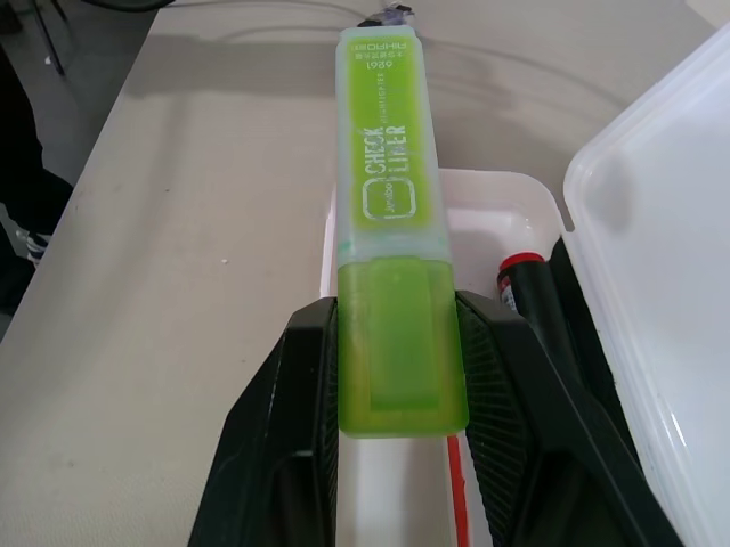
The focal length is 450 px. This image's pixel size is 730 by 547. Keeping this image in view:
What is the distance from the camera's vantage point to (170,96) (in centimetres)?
25.2

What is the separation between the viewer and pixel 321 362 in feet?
0.232

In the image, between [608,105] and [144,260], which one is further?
[608,105]

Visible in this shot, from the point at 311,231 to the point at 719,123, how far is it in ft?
0.467

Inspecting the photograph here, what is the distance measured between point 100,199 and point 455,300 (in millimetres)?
180

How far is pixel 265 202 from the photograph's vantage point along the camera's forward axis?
0.663 feet

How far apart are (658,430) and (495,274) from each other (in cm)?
7.5

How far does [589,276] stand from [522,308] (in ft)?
0.089

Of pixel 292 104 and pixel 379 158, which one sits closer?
pixel 379 158

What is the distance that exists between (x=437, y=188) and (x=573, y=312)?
8.3 centimetres

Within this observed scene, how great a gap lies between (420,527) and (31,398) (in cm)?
13.1

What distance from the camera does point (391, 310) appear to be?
93 mm

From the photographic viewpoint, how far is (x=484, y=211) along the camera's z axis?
19.1cm

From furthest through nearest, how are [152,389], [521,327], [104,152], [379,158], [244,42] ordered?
[244,42]
[104,152]
[152,389]
[379,158]
[521,327]

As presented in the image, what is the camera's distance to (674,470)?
12.4 centimetres

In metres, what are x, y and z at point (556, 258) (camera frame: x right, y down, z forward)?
(0.075, -0.006, 0.170)

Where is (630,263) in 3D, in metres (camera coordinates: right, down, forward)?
(0.092, -0.003, 0.151)

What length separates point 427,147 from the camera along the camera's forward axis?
114 mm

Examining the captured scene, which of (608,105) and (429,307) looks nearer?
(429,307)

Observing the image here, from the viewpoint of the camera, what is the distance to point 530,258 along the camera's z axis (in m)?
0.167

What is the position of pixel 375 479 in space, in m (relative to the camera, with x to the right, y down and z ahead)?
(0.005, 0.061, 0.131)

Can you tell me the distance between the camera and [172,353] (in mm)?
157

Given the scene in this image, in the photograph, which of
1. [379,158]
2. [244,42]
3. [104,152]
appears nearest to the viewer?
[379,158]
